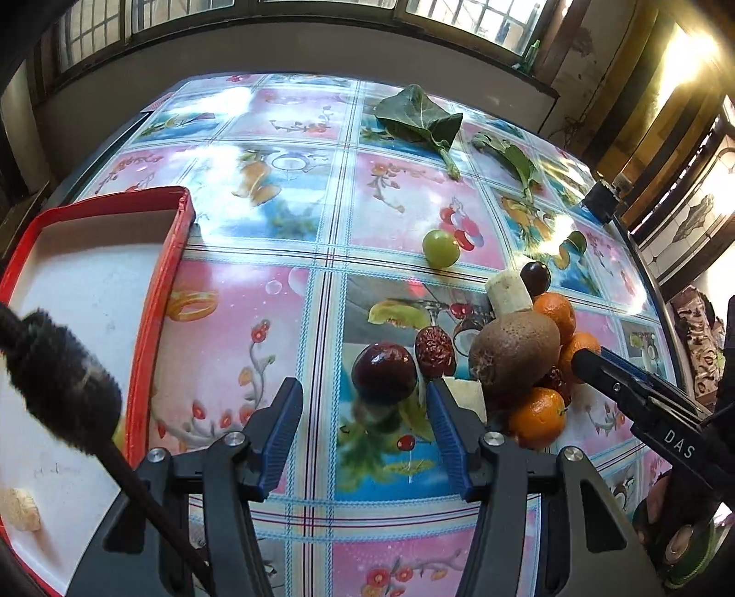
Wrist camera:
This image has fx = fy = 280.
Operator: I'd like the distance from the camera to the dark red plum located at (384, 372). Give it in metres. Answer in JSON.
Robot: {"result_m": 0.123}
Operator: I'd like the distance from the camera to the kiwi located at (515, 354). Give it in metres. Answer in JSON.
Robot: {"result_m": 0.120}
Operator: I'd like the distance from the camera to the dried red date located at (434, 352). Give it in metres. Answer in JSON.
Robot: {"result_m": 0.136}
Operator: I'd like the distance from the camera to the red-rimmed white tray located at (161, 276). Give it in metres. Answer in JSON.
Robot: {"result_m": 0.115}
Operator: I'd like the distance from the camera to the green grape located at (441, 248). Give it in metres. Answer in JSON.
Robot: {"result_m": 0.172}
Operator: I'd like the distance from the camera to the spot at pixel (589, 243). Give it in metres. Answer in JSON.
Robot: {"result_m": 0.269}
